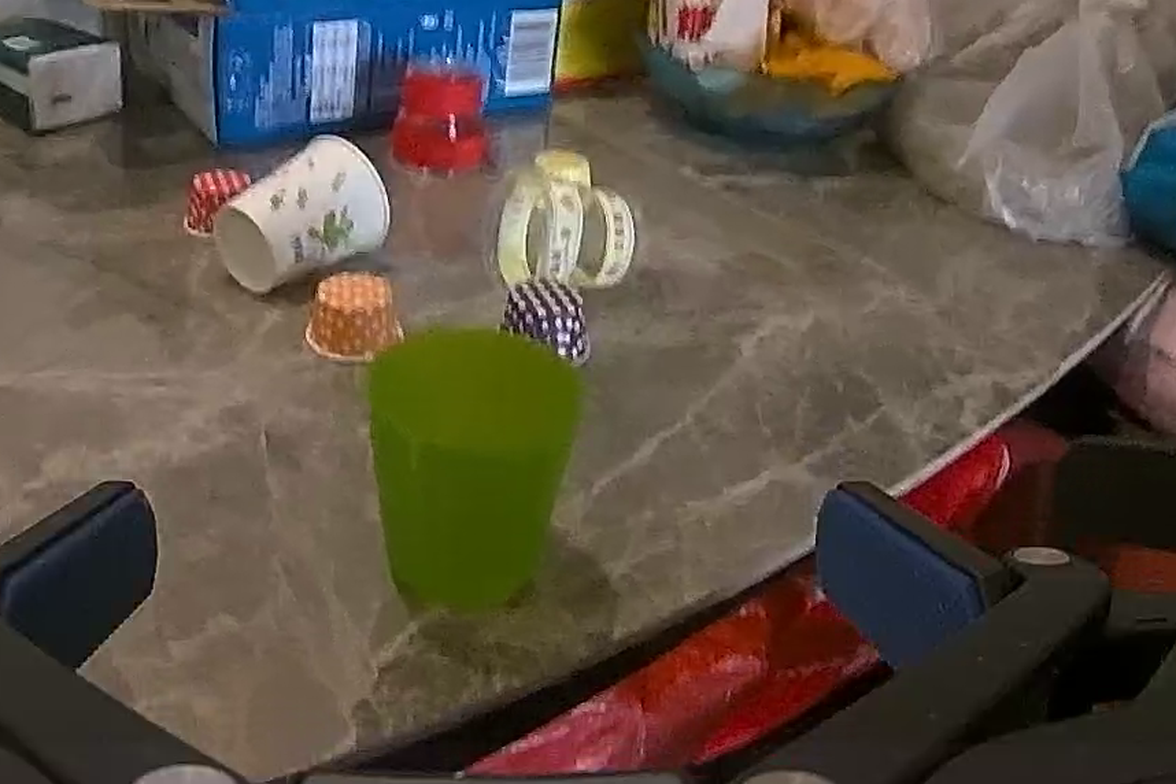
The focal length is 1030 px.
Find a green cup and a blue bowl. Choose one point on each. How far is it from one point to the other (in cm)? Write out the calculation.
Green cup: pixel (472, 413), depth ≈ 33.8 cm
Blue bowl: pixel (761, 110), depth ≈ 76.4 cm
Difference across the image ≈ 27.3 cm
Depth difference = 76.4 - 33.8 = 42.6 cm
Total distance = √(difference across the image² + depth difference²) = √(27.3² + 42.6²) = 50.6 cm
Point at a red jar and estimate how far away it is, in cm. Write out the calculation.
Location: (442, 98)
Edges: (439, 63), (439, 172)
Apparent size = 172 - 63 = 109 px
True size ≈ 7.4 cm
Depth = focal length · true size / apparent size = 1030 · 7.4 / 109 = 69.9 cm
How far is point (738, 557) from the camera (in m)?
0.373
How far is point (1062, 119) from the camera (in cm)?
70.5
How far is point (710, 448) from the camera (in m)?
0.437
